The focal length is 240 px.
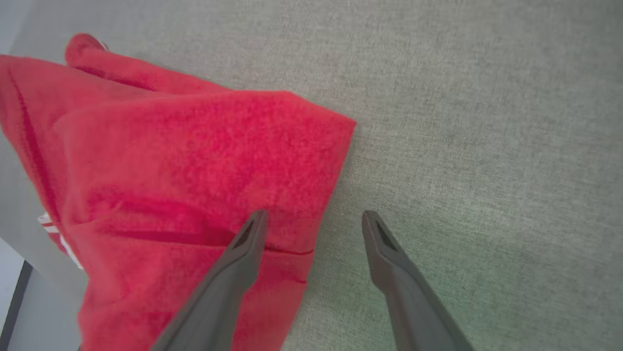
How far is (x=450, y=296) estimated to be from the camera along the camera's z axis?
0.114 m

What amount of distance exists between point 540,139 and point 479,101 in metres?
0.034

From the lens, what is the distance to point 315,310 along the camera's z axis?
0.133m

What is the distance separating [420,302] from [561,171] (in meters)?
0.105

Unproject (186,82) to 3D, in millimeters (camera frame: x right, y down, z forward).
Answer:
(-80, -59, 153)

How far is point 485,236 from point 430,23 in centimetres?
12.3

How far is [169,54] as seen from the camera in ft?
0.662

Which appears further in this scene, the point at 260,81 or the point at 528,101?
the point at 260,81

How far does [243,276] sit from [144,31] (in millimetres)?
262

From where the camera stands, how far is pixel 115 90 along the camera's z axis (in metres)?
0.140

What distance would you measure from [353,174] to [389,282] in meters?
0.068

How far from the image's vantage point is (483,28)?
13.1cm

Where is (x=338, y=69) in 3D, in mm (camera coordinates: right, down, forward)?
(17, -65, 149)

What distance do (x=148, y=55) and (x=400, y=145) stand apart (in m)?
0.230

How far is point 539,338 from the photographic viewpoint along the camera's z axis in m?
0.101

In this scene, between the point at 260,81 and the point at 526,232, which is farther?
the point at 260,81

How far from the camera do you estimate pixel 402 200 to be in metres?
0.126

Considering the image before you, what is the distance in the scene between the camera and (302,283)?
0.132 m

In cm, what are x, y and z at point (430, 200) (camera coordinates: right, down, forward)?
(6.1, 1.4, 12.2)

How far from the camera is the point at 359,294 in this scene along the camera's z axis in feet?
0.414

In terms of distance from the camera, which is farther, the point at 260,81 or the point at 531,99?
the point at 260,81
